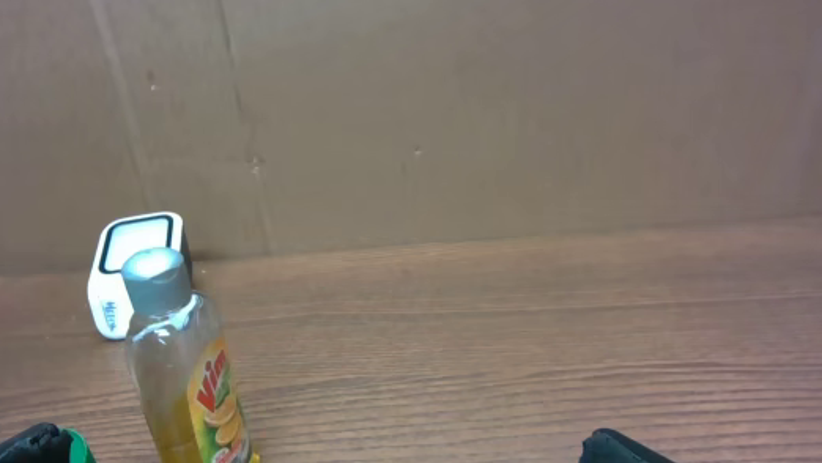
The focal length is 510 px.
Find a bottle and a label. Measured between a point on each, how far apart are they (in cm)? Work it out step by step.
Bottle: pixel (178, 362), depth ≈ 26.1 cm
Label: pixel (218, 411), depth ≈ 27.9 cm
Difference in the image plane ≈ 3.4 cm
Depth difference = 27.9 - 26.1 = 1.8 cm
Distance = sqrt(difference in the image plane^2 + depth difference^2) = sqrt(3.4^2 + 1.8^2) = 3.8 cm
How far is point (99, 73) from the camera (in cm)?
57.8
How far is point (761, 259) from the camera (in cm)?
49.0
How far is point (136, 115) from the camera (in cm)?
59.6
